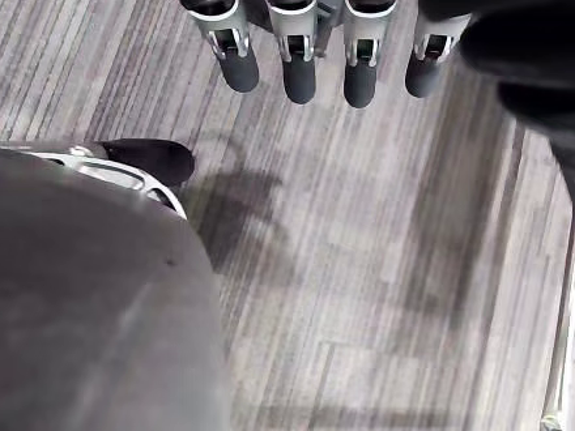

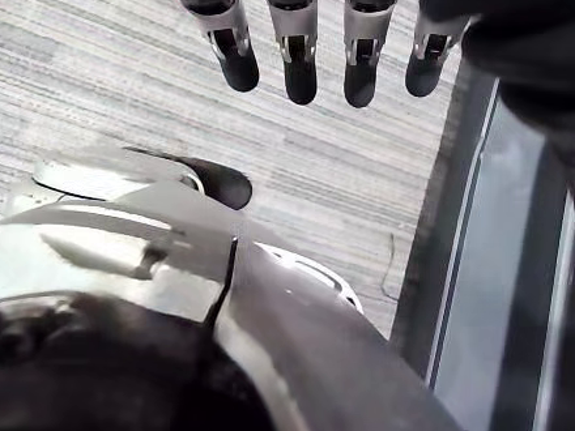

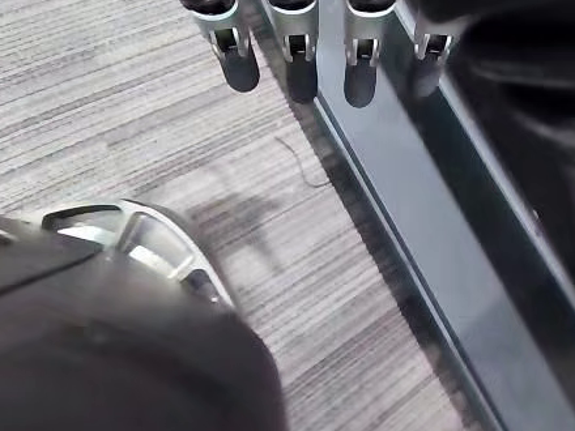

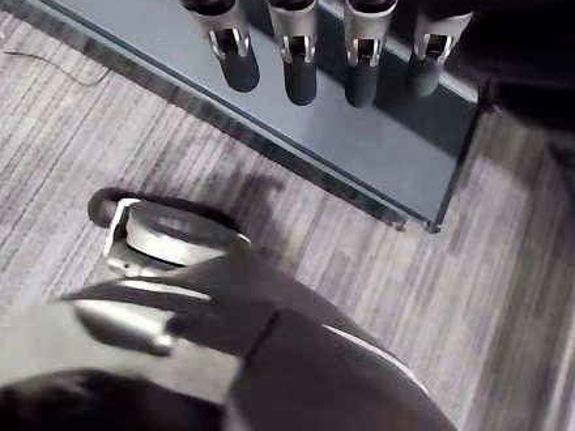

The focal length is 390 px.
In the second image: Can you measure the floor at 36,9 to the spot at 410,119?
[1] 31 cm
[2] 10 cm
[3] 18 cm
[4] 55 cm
4
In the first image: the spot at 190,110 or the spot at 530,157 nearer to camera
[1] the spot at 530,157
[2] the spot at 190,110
2
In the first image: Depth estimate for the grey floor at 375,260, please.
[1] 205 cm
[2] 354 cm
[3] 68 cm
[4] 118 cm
3
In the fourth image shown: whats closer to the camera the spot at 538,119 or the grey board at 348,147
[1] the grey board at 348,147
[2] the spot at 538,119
2
